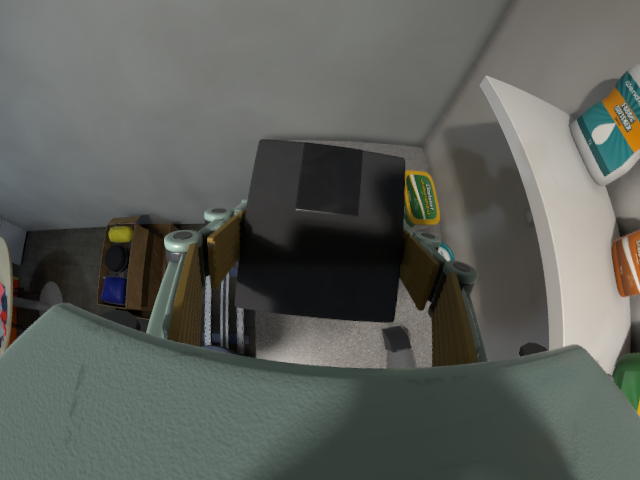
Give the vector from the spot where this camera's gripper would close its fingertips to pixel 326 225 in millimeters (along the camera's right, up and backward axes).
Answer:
(2, 4, 28)

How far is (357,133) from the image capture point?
86.9 cm

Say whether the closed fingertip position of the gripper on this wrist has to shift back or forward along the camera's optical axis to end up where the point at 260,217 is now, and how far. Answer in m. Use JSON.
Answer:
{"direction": "back", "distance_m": 0.030}

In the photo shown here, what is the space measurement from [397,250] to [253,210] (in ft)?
0.342

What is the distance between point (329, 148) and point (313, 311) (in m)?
0.116

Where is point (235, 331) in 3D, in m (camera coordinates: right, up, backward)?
(-0.552, -0.597, -1.523)

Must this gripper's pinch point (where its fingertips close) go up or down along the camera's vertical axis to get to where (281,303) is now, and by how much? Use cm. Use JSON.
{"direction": "down", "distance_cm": 4.8}

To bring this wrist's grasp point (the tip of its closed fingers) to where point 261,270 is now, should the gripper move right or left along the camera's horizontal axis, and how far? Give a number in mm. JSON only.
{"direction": "left", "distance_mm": 41}

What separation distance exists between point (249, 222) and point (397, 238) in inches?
4.09

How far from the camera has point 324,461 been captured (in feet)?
0.060

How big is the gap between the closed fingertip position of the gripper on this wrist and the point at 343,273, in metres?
0.044

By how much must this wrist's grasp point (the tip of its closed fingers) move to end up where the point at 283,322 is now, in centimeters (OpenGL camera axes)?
(-10.8, -24.5, -50.7)

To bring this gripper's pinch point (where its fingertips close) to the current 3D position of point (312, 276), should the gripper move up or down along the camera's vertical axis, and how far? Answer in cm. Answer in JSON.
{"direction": "down", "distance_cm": 3.0}

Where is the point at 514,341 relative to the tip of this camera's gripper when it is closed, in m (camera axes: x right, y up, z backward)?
(0.450, -0.241, -0.235)

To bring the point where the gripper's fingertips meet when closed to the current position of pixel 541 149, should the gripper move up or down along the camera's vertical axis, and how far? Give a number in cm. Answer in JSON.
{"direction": "up", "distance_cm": 10.2}

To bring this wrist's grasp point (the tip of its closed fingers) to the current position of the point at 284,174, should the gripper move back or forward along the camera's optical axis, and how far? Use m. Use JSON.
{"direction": "back", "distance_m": 0.026}

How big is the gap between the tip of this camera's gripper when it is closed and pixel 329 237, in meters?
0.029

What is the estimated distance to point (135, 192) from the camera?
1.171 meters

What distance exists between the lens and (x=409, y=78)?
605 mm

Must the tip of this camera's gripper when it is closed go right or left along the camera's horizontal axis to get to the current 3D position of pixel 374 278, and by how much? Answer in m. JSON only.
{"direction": "right", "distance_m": 0.035}
